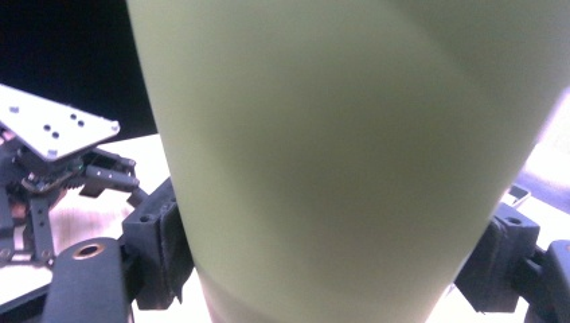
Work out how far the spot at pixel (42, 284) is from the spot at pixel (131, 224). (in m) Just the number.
0.255

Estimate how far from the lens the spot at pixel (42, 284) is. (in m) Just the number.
0.239

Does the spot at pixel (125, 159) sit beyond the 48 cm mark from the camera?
no

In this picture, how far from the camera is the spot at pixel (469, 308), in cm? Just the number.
24.8

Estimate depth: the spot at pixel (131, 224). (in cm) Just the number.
6.4

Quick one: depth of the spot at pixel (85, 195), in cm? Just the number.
28.9

